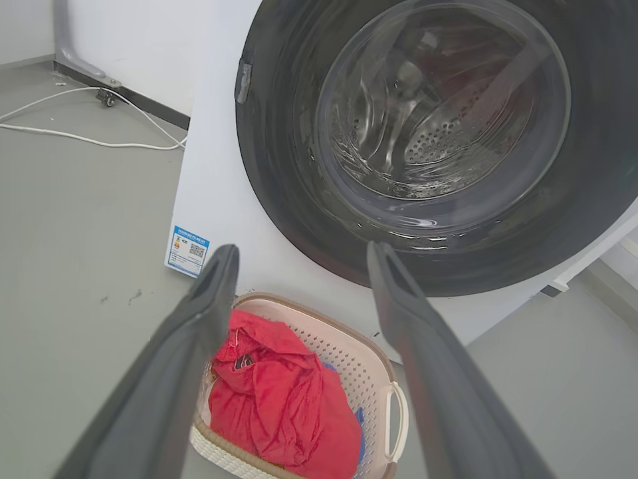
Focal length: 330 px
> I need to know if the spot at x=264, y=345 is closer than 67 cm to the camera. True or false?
true
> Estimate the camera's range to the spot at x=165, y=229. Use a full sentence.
The spot at x=165, y=229 lies at roughly 76 cm from the camera.
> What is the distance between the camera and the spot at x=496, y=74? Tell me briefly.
The spot at x=496, y=74 sits 38 cm from the camera.
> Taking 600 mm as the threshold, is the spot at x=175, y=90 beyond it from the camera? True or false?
true
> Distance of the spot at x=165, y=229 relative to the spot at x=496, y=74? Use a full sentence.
The vector from the spot at x=496, y=74 to the spot at x=165, y=229 has a length of 71 cm.
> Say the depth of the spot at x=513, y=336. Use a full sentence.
The distance between the lens and the spot at x=513, y=336 is 99 cm.
